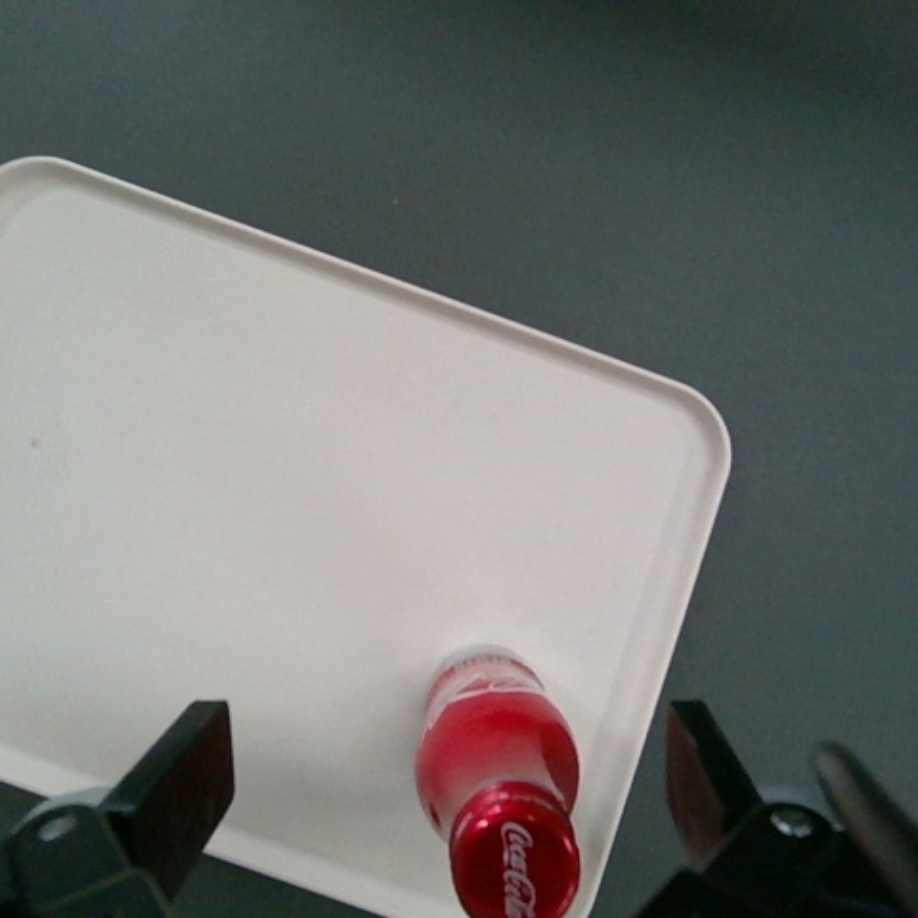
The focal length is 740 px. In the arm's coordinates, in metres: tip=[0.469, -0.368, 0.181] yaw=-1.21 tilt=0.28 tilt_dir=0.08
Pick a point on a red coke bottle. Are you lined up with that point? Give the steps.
Red coke bottle: pixel (498, 765)
Where the gripper would land: (439, 633)
Error right in the image ≈ 0.015 m
Error up in the image ≈ -0.023 m
Image right, in the arm's axes = (cos(yaw), sin(yaw)) = (cos(-1.21), sin(-1.21)) = (0.353, -0.936)
Image up, in the arm's axes = (-sin(yaw), cos(yaw)) = (0.936, 0.353)
Move = error right × image right + error up × image up = 0.015 × (0.353, -0.936) + (-0.023) × (0.936, 0.353) = (-0.016, -0.022) m
Target = tip + move = (0.469, -0.368) + (-0.016, -0.022) = (0.453, -0.390) m
Distance to move = √((-0.016)² + (-0.022)²) = 0.027 m
Lined up (within 0.02 m)? 0.027 ≥ 0.02, so no
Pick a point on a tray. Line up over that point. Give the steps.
Tray: pixel (192, 458)
Where the gripper would land: (439, 633)
Error right in the image ≈ -0.111 m
Error up in the image ≈ 0.082 m
Image right, in the arm's axes = (cos(yaw), sin(yaw)) = (cos(-1.21), sin(-1.21)) = (0.353, -0.936)
Image up, in the arm's axes = (-sin(yaw), cos(yaw)) = (0.936, 0.353)
Move = error right × image right + error up × image up = -0.111 × (0.353, -0.936) + 0.082 × (0.936, 0.353) = (0.038, 0.133) m
Target = tip + move = (0.469, -0.368) + (0.038, 0.133) = (0.507, -0.235) m
Distance to move = √(0.038² + 0.133²) = 0.138 m
Lined up already (within 0.02 m)? 0.138 ≥ 0.02, so no
